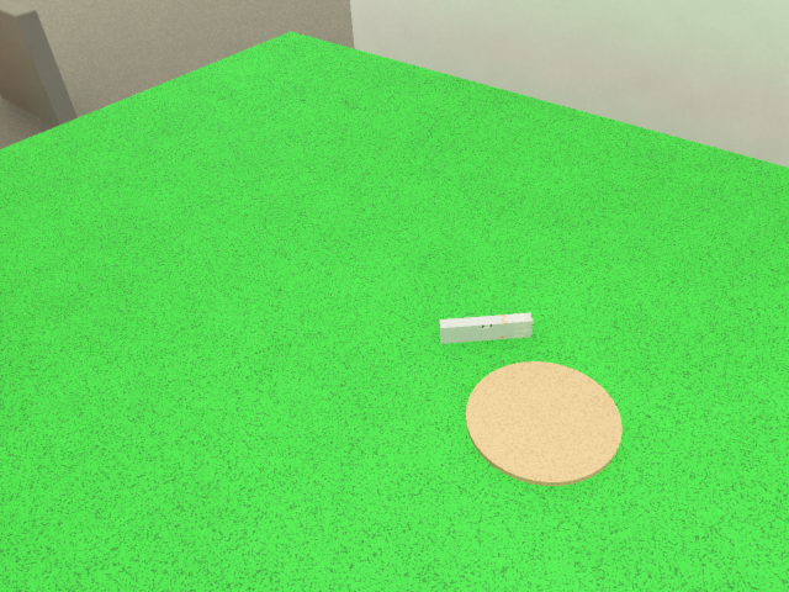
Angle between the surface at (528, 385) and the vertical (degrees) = 90°
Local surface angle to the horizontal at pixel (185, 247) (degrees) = 0°
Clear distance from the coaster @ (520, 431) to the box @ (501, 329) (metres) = 0.027 m
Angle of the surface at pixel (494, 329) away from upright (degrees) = 2°
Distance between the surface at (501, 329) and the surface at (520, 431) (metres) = 0.085 m
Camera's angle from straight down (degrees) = 50°
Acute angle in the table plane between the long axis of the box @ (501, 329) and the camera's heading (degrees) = 90°
